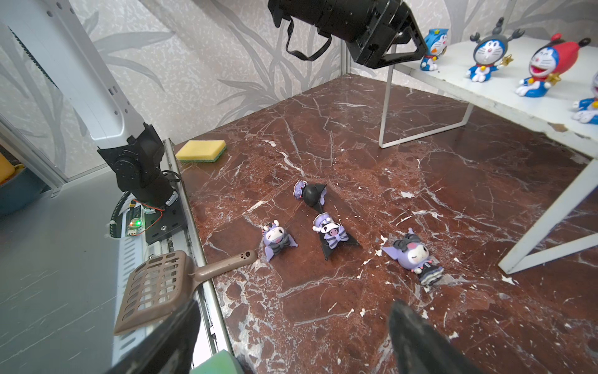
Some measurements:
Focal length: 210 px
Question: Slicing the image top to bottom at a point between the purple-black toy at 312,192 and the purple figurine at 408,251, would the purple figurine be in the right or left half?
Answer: right

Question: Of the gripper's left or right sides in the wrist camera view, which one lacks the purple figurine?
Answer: left

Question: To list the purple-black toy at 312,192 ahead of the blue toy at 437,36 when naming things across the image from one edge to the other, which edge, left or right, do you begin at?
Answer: left

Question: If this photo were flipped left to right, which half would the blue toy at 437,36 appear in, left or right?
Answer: left

